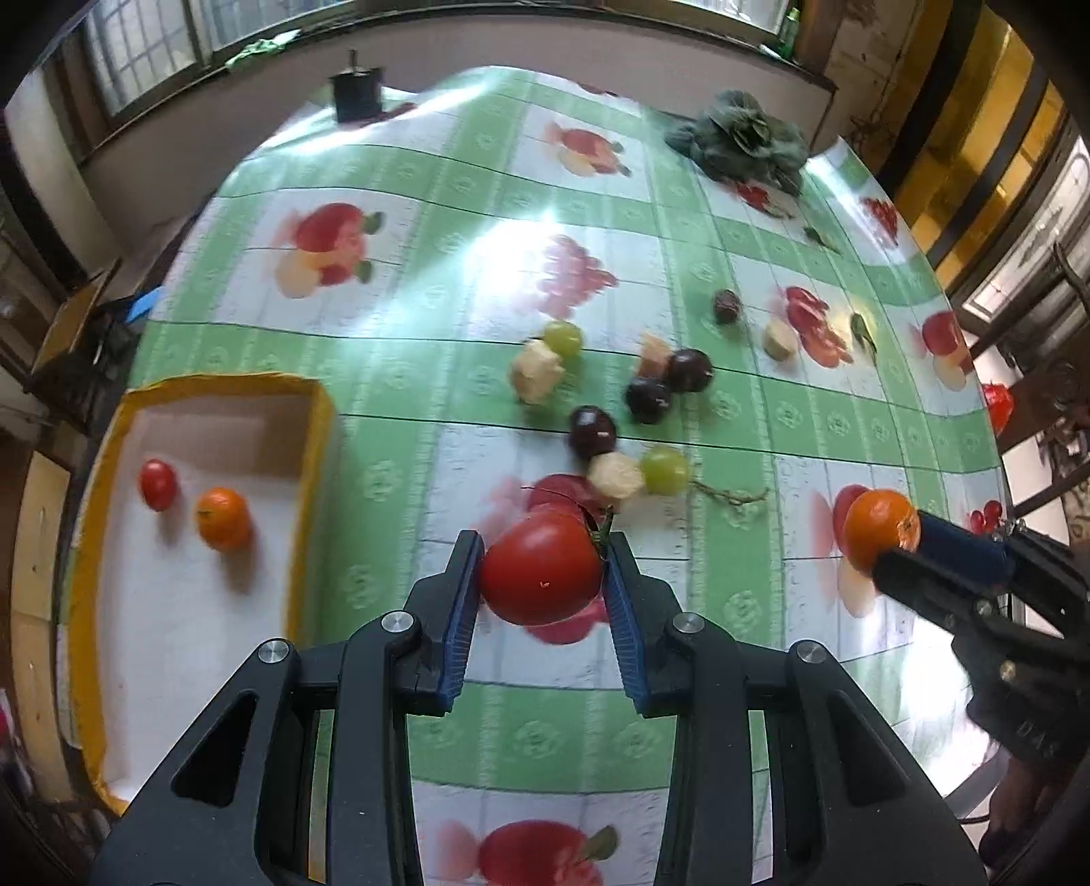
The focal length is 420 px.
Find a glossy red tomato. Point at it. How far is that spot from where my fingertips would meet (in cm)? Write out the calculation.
Where the fingertips would meet: at (539, 554), depth ≈ 13.1 cm
Glossy red tomato: at (543, 570), depth ≈ 10.4 cm
Forward = object depth − fingertip depth = 10.4 − 13.1 = -2.7 cm
Right of the fingertips ≈ 0.1 cm
Down from the fingertips ≈ -0.3 cm
Straight-line distance = √(forward² + right² + down²) = √((-2.7)² + 0.1² + (-0.3)²) = 2.7 cm
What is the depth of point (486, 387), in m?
0.246
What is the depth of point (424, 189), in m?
0.298
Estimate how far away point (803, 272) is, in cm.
32.4
